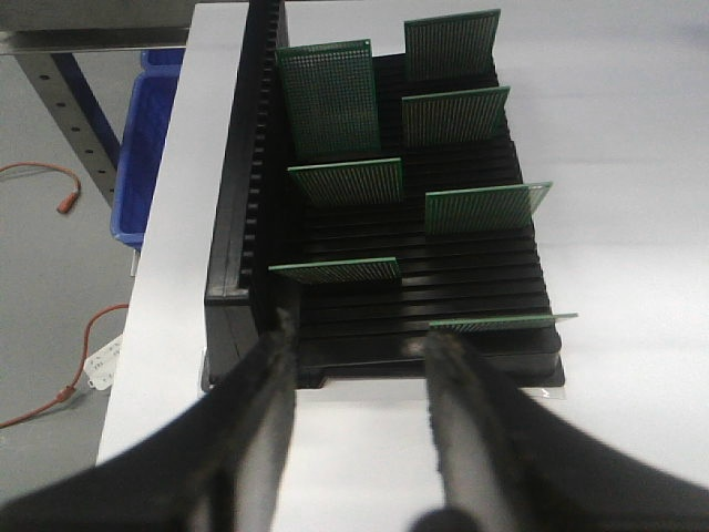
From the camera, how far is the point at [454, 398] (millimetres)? ~100 mm
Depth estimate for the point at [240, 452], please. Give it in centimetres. ~7.7 cm
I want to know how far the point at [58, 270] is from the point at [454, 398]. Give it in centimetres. ~127.6 cm
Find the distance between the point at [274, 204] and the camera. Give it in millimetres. ~302 mm
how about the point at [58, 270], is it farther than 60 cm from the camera yes
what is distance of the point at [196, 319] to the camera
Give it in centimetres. ~33.8 cm
